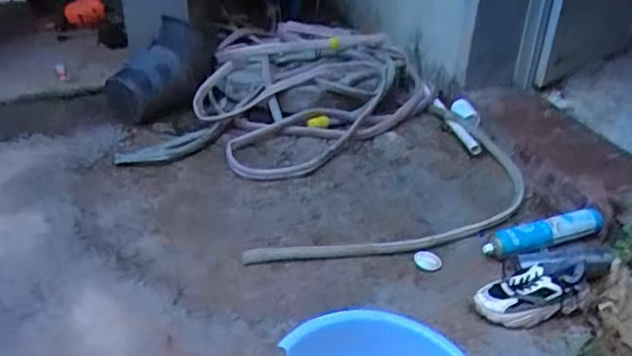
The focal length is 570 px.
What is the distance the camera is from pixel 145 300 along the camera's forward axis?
1.120 metres

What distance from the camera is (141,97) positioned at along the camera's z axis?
1.706m

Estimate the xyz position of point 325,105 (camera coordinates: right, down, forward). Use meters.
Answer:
(0.030, -0.221, 1.733)

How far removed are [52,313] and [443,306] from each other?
81.9cm

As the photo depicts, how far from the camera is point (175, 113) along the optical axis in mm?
1781

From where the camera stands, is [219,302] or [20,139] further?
[20,139]

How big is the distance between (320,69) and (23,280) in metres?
0.999

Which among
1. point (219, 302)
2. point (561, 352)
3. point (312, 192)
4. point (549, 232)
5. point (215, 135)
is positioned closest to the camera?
point (561, 352)

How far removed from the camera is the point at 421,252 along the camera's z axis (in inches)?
51.64

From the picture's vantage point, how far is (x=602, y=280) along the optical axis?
1.109 m

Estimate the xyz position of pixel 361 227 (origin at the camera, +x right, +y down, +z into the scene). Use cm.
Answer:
(11.4, 12.5, 142.0)

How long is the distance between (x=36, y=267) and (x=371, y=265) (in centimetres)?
74.7

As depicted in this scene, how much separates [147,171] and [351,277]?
2.085 feet

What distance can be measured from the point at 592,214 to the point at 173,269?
0.958m

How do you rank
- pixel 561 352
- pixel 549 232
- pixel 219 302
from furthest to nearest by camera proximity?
pixel 549 232
pixel 219 302
pixel 561 352

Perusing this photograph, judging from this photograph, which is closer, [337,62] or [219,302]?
[219,302]

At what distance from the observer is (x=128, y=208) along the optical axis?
138.7 centimetres

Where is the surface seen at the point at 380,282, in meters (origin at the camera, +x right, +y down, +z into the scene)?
(0.141, 0.229, 1.244)

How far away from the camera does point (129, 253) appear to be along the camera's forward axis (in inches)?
51.85

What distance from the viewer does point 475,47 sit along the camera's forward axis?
5.929 ft

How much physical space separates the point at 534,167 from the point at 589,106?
1.483 feet

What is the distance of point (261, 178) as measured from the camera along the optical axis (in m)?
1.557

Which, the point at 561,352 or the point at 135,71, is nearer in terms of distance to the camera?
the point at 561,352
